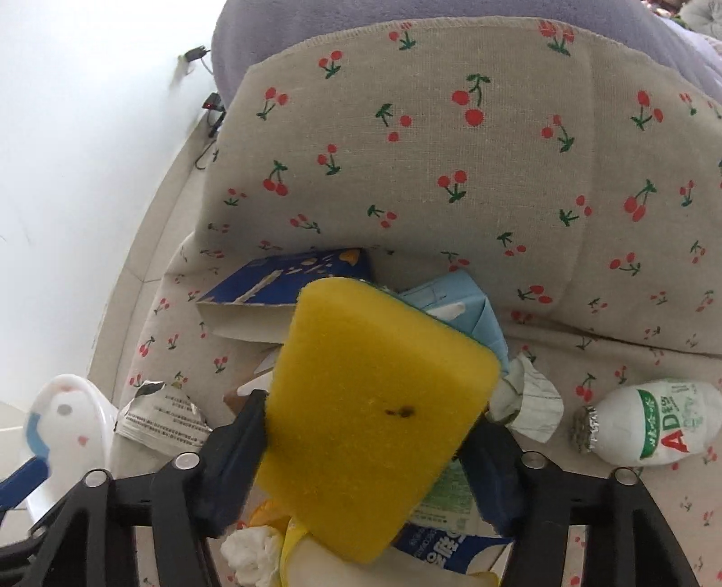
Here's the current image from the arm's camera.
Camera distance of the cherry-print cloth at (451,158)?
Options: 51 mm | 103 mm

103 mm

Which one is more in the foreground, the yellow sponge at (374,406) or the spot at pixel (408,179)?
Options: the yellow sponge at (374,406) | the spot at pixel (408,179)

the yellow sponge at (374,406)

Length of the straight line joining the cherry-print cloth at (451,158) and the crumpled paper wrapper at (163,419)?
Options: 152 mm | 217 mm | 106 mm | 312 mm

217 mm

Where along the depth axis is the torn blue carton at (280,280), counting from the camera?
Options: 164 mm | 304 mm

164 mm

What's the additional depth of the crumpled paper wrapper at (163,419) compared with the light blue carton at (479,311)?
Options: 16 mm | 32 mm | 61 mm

61 mm

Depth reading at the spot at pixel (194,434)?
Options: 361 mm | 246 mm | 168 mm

168 mm

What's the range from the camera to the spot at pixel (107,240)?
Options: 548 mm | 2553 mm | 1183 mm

548 mm

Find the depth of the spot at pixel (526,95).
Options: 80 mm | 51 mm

80 mm

